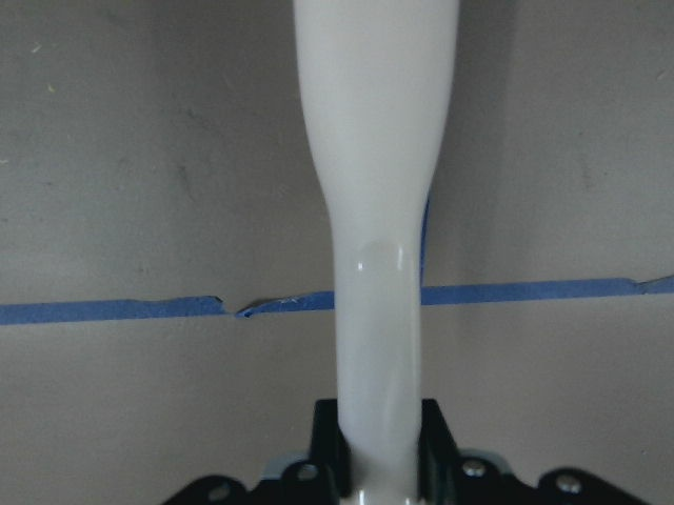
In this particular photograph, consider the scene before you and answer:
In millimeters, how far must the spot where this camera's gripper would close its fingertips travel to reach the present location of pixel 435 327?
79

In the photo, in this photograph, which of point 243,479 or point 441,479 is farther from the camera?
point 243,479

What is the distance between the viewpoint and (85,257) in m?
0.198

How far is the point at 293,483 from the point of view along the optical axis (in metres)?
0.109

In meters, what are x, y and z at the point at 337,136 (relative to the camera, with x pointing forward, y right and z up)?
(0.132, 0.000, 0.032)

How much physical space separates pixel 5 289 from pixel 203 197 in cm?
9.3

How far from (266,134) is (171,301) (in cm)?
8.4

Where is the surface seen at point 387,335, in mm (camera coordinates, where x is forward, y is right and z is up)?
(135, 13, -22)

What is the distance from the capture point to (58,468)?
249mm

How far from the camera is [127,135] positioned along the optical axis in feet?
0.584

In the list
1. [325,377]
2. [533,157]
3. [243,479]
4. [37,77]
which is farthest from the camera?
[243,479]

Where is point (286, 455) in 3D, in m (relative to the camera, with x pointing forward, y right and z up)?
(0.258, -0.027, -0.106)

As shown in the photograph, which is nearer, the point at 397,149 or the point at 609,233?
the point at 397,149

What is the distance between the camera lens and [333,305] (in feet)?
0.719

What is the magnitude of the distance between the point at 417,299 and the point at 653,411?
0.691 ft

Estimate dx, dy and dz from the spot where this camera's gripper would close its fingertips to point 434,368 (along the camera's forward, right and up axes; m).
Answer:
(0.080, 0.035, 0.002)

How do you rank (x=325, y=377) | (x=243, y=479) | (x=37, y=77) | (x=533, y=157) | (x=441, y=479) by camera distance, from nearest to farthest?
(x=441, y=479), (x=37, y=77), (x=533, y=157), (x=325, y=377), (x=243, y=479)

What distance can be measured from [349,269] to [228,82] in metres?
0.086

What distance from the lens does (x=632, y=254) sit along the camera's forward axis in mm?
220

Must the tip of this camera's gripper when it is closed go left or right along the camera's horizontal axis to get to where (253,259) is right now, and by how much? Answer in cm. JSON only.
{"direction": "left", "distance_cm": 4.8}

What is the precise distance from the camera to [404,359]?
137mm

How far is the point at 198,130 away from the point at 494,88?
0.362 feet

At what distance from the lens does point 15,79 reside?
0.546 ft

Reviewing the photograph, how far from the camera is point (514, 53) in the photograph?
0.176 metres

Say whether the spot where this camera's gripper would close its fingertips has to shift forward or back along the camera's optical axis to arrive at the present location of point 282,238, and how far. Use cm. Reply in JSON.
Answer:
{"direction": "forward", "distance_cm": 4.1}

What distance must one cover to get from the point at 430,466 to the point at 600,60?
0.511ft

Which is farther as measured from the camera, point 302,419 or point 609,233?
point 302,419
